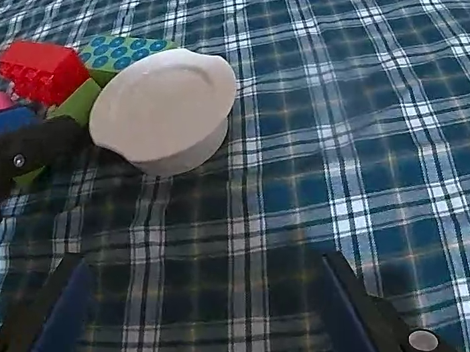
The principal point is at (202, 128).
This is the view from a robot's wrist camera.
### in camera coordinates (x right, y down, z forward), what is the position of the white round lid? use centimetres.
(-1.6, -2.1, 17.3)

